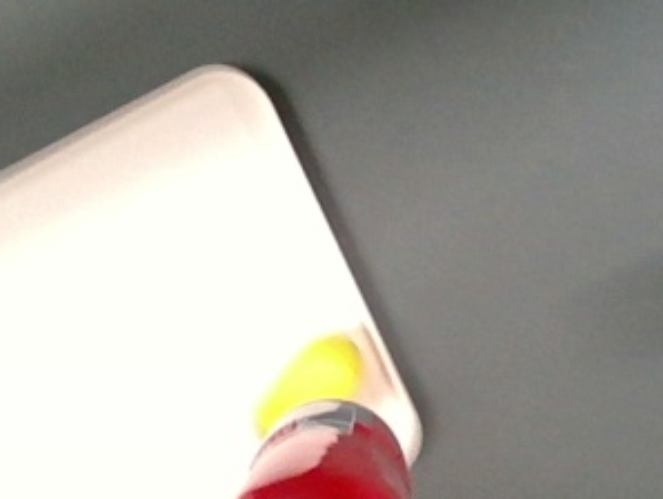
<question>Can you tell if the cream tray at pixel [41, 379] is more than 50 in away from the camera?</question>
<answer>no</answer>
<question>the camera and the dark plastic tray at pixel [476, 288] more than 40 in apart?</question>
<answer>I don't see the dark plastic tray anywhere in the frame.</answer>
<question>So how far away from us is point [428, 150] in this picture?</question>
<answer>~19.1 in</answer>
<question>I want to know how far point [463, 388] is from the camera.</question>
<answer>~19.8 in</answer>
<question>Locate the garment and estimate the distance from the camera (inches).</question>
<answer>This photo doesn't show any garment.</answer>
